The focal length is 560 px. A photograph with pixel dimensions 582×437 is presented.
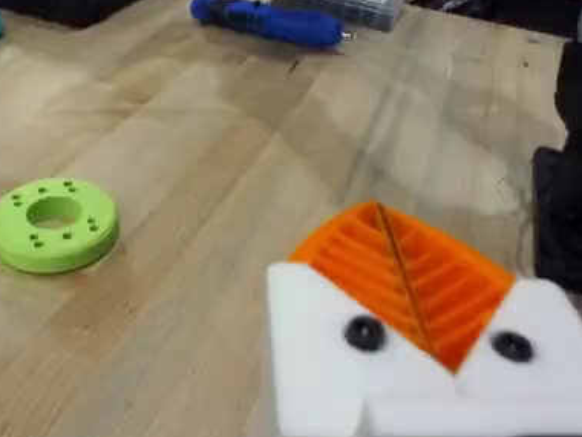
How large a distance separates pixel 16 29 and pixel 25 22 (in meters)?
0.026

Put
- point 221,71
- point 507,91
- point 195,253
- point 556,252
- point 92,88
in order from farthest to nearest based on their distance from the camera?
point 507,91 → point 221,71 → point 92,88 → point 556,252 → point 195,253

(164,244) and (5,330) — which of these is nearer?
(5,330)

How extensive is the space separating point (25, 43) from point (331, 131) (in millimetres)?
381

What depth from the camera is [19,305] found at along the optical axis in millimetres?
344

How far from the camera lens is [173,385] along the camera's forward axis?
0.318 meters

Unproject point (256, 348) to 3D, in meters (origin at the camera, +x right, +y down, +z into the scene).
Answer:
(-0.022, 0.081, 0.348)

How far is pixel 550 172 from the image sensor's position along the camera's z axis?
1.756 ft

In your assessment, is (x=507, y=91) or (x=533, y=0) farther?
(x=533, y=0)

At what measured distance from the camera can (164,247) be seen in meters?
0.404

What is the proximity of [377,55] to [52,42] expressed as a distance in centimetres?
40.9

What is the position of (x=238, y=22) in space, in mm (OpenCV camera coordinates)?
(-70, -258, 724)

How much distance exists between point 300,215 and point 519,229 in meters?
0.185

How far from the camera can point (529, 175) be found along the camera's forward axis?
0.554 m

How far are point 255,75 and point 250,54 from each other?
0.060m

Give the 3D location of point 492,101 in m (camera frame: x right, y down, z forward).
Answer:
(0.233, -0.136, 0.671)

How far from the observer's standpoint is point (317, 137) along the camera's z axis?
0.555m

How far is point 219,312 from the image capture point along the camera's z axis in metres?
0.366

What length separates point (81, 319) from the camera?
1.127 ft

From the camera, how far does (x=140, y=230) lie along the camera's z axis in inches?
16.28

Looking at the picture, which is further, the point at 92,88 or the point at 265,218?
the point at 92,88

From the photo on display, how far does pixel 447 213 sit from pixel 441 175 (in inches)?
2.25

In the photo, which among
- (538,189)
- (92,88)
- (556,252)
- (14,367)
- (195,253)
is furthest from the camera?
(92,88)
